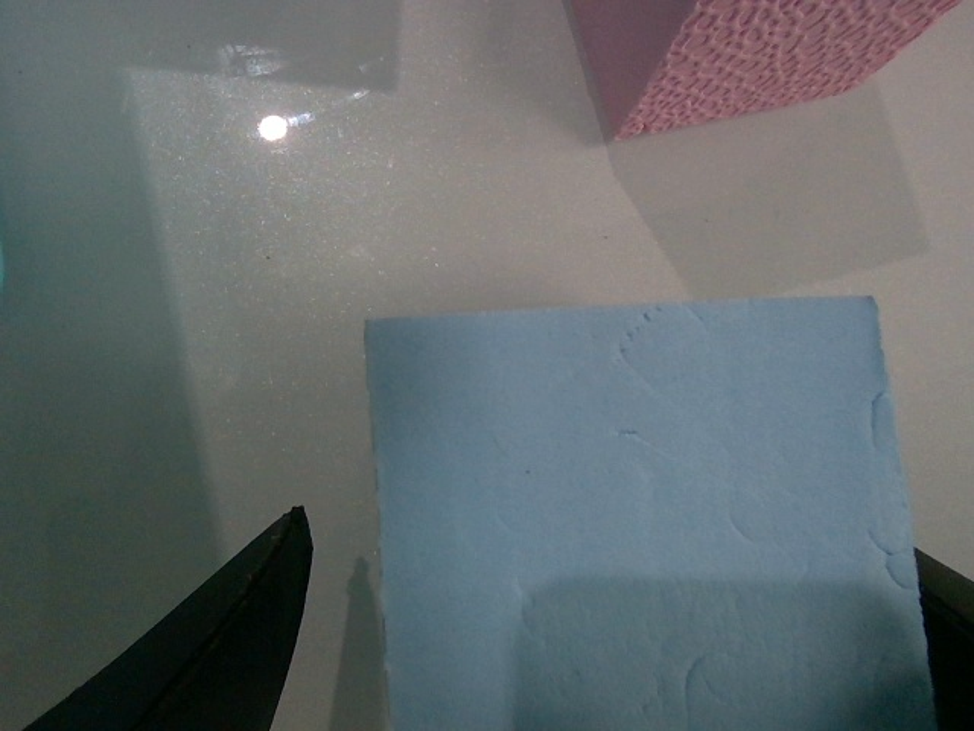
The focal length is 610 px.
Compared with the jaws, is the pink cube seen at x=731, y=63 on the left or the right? For the pink cube seen at x=731, y=63, it's right.
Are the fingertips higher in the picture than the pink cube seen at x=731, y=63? No.
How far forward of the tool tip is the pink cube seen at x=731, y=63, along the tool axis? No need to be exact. Something like 2 in.
